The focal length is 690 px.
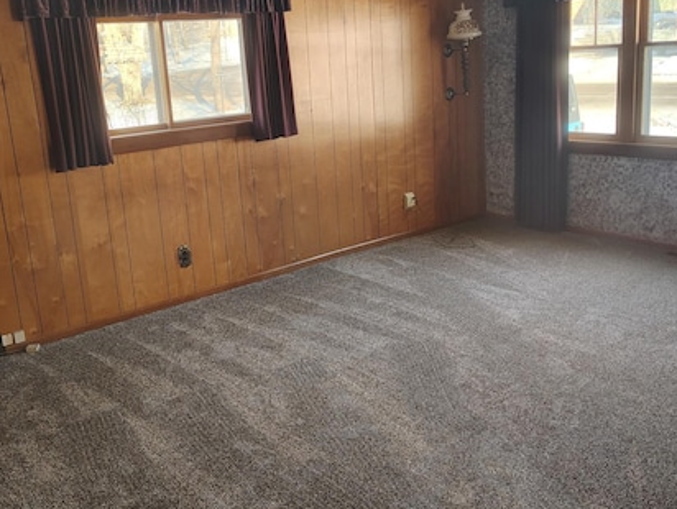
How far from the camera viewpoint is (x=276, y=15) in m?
4.27

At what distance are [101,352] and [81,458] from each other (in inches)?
40.1

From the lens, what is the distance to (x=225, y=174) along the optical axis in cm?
435

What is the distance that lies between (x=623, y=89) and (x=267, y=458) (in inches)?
146

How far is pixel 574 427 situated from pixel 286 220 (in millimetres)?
2486

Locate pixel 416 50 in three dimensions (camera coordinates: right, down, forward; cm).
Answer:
(59, -156, 519)

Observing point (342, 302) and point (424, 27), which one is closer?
point (342, 302)

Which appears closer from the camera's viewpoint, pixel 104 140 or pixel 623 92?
pixel 104 140

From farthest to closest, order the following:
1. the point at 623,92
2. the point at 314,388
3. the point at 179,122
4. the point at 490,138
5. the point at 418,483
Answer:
the point at 490,138, the point at 623,92, the point at 179,122, the point at 314,388, the point at 418,483

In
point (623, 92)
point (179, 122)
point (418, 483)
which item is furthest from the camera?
point (623, 92)

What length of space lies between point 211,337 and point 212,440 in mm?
1049

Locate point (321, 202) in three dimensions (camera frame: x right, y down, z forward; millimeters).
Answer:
(-126, -370, 4889)

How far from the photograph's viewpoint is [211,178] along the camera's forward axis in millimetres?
4288

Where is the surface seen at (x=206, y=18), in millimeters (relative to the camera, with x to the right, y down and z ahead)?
(-804, -1431, 4073)

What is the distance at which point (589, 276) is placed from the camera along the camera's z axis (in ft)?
14.6

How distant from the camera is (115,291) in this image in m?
4.03

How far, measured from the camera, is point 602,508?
2333 millimetres

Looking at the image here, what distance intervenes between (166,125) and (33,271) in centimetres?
113

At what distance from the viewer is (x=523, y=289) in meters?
4.26

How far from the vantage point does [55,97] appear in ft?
11.5

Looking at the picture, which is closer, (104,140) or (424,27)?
(104,140)

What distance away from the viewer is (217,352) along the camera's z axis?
11.8ft

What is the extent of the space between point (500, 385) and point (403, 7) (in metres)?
3.07
